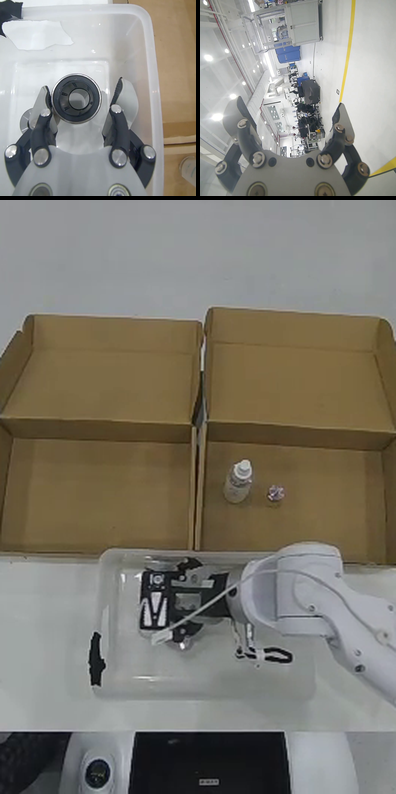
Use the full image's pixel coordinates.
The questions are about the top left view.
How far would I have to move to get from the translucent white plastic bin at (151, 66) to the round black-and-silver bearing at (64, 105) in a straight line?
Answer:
8.7 cm
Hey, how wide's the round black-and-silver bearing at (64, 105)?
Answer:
4.9 cm
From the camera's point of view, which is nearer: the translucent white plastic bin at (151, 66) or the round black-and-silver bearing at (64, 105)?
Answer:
the translucent white plastic bin
